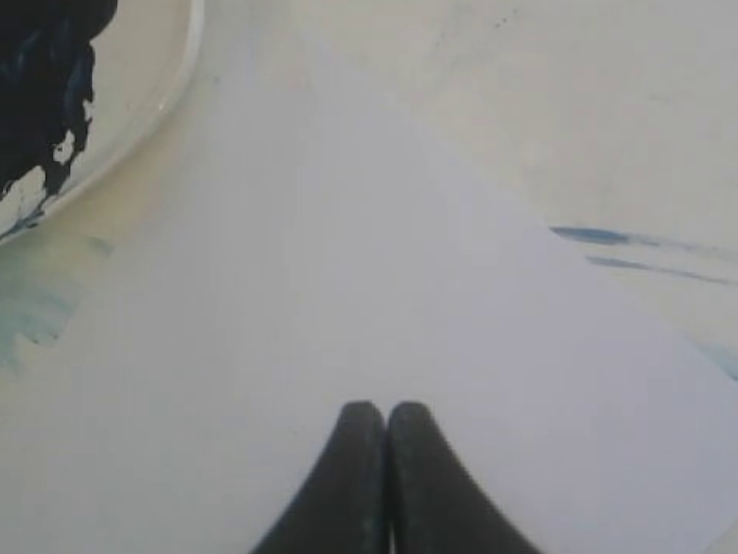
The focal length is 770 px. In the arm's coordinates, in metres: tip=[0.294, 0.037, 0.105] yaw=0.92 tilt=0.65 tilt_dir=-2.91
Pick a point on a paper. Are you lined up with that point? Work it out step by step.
Paper: pixel (343, 276)
Where the gripper would land if lowered vertically: (548, 400)
Error right in the image ≈ -0.064 m
Error up in the image ≈ 0.032 m
Image right, in the arm's axes = (cos(yaw), sin(yaw)) = (cos(0.92), sin(0.92)) = (0.606, 0.796)
Image up, in the arm's axes = (-sin(yaw), cos(yaw)) = (-0.796, 0.606)
Move = error right × image right + error up × image up = -0.064 × (0.606, 0.796) + 0.032 × (-0.796, 0.606) = (-0.064, -0.032) m
Target = tip + move = (0.294, 0.037) + (-0.064, -0.032) = (0.230, 0.005) m
Length of the move = √((-0.064)² + (-0.032)²) = 0.072 m
Lined up (within 0.02 m)? 0.072 ≥ 0.02, so no
